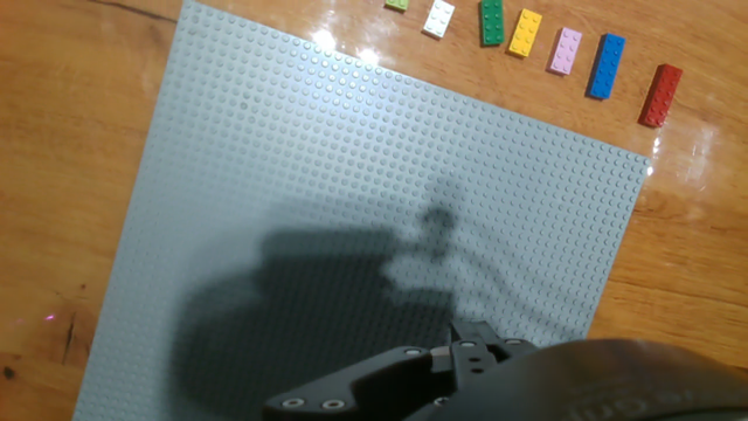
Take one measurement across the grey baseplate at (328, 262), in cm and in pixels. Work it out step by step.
Real size: about 38.0 cm
Opposite edges: (128, 209), (586, 331)
Size in pixels = sqrt((586 - 128)^2 + (331 - 209)^2) = 474 px
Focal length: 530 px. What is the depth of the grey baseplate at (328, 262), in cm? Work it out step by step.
Depth = focal length * real size / size in pixels = 530 * 38.0 / 474 = 42.5 cm
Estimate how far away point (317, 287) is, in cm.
41.7
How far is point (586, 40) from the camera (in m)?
0.420
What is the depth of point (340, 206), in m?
0.412
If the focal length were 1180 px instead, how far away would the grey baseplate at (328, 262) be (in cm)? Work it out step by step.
Depth = focal length * real size / size in pixels = 1180 * 38.0 / 474 = 94.6 cm
